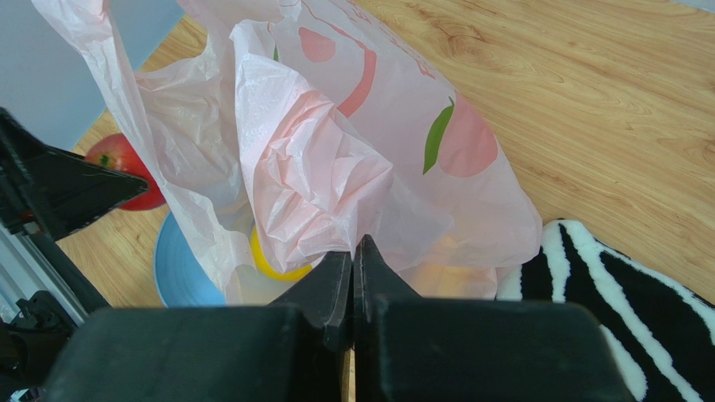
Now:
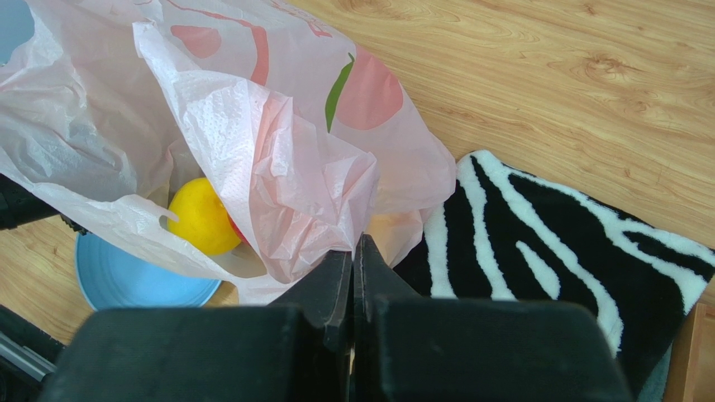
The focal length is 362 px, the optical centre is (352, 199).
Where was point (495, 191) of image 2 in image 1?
[582, 266]
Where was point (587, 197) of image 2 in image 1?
[693, 294]
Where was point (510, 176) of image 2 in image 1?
[602, 254]
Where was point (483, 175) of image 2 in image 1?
[571, 246]
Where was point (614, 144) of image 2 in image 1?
out of view
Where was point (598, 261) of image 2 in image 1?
[698, 370]
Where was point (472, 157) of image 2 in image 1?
[561, 226]
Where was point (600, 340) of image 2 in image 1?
on the gripper
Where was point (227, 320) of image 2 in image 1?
on the gripper
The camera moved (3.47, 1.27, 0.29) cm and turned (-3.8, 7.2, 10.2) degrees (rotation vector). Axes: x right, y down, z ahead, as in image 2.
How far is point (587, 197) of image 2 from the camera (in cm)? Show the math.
Match in image 1: (693, 294)
Lens distortion: small
Without the rotation = (693, 294) rotated by (3.8, -7.2, -10.2) degrees = (621, 210)
Parallax in x = 621 - 587 = 34 px
Pixels from centre = 621 - 352 = 269 px
Depth = (focal length * move right - pixels from centre * move ahead) / parallax = (362 * 3.47 - 269 * 0.29) / 34 = (1256.14 - 78.01) / 34 = 1178.13 / 34 = 34.7 cm
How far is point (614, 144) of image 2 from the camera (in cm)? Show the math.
Match in image 1: out of view, so can't triangulate
Depth: about 38.0 cm
